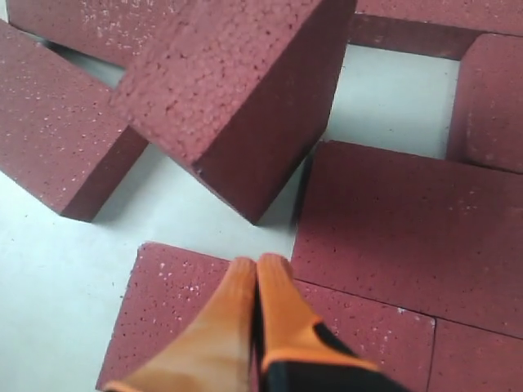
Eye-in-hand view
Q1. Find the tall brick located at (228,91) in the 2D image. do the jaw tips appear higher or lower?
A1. lower

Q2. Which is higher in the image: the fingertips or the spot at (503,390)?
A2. the fingertips

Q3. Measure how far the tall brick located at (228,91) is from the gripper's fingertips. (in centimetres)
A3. 6.8

